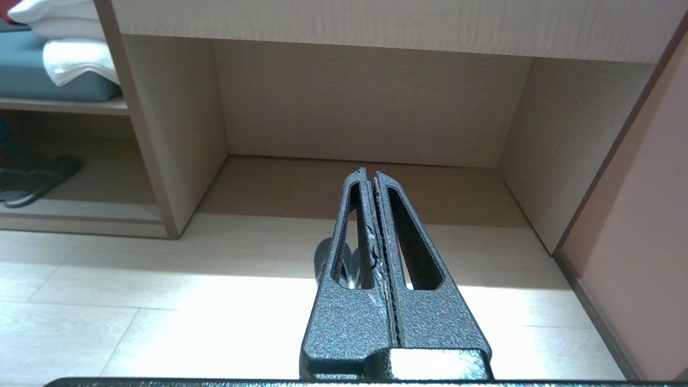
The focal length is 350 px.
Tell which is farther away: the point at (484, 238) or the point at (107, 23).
the point at (484, 238)
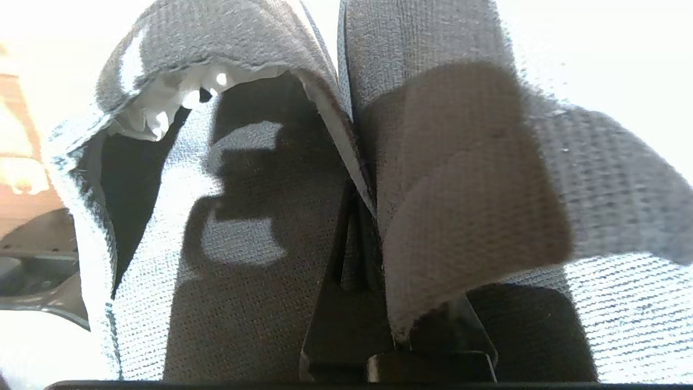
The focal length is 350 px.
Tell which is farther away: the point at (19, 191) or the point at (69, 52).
the point at (19, 191)
